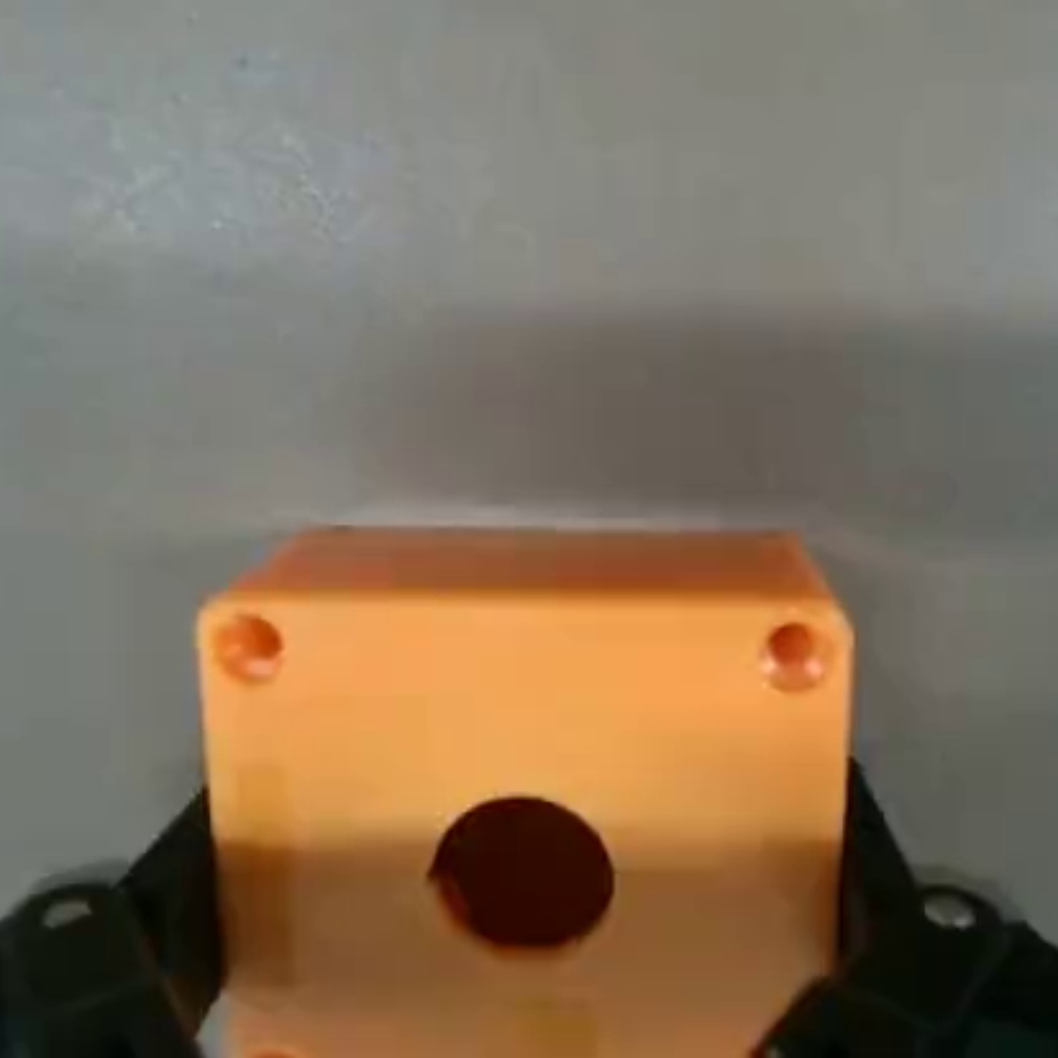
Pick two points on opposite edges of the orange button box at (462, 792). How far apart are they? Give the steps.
Physical size ≈ 7.3 cm
Edge pixels: (208, 792), (844, 792)
Size in the image = 844 − 208 = 636 px
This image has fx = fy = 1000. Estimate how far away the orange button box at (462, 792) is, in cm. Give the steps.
Distance = focal length × physical size / size in the image = 1000 × 7.3 / 636 = 11.5 cm
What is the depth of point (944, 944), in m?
0.093
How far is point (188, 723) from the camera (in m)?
0.151
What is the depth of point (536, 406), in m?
0.142
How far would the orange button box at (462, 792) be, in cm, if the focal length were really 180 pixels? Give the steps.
Distance = focal length × physical size / size in the image = 180 × 7.3 / 636 = 2.1 cm
